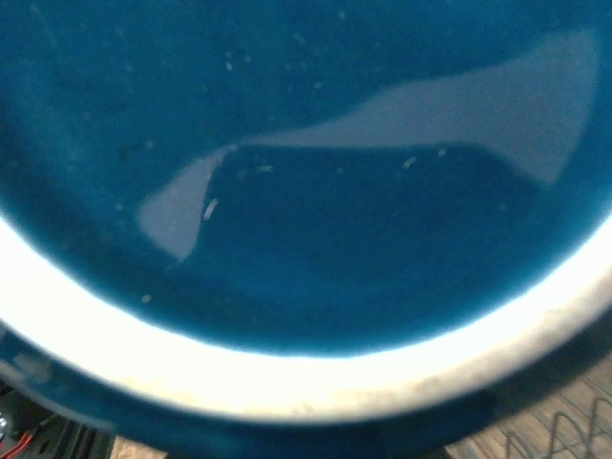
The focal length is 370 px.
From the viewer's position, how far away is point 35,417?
1.316ft

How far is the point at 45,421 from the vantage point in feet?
1.32

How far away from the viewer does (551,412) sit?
0.30 metres

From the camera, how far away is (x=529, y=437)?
0.940ft

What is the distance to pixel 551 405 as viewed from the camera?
0.30 metres

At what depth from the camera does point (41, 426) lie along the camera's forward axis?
400 mm

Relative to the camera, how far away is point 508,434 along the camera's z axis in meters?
0.29

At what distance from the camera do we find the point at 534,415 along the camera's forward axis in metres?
0.30
